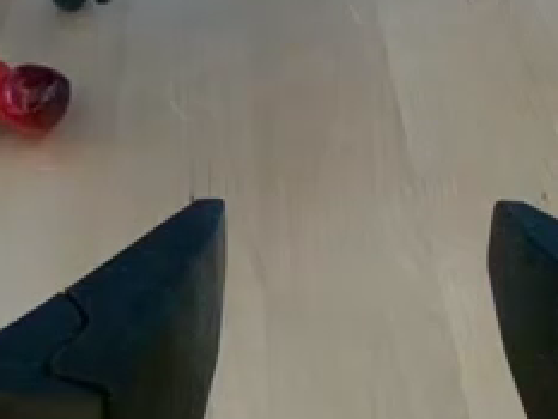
Q: With x growing to the right, is centre_x minus the red cherry located at (x=37, y=89)'s x greater than zero?
Options: no | yes
A: yes
Q: If the image were rotated a full 360 degrees, which side would the red cherry located at (x=37, y=89) be on, right or left?
Options: right | left
A: left
